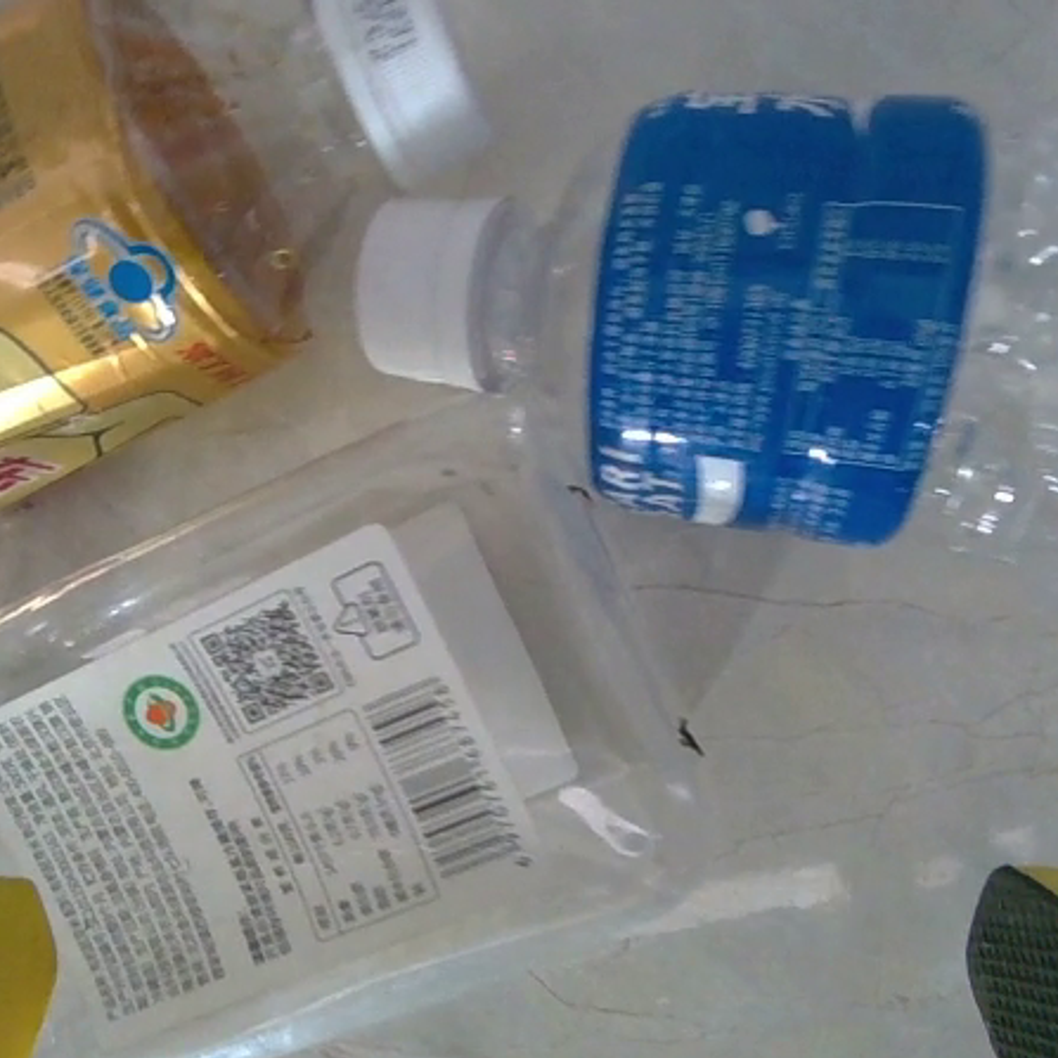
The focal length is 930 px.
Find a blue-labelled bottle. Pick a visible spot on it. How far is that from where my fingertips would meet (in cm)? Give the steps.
Where the fingertips would meet: pixel (510, 921), depth ~ 9.3 cm
Blue-labelled bottle: pixel (791, 308), depth ~ 11.5 cm
Forward = object depth - fingertip depth = 11.5 - 9.3 = 2.2 cm
Right of the fingertips ~ 3.5 cm
Down from the fingertips ~ -6.8 cm
Straight-line distance = sqrt(forward**2 + right**2 + down**2) = sqrt(2.2**2 + 3.5**2 + (-6.8)**2) = 8.0 cm
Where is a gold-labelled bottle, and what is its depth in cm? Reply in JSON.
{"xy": [10, 190], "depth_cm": 12.4}
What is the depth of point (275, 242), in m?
0.146
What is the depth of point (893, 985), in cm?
18.6
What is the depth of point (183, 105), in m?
0.134
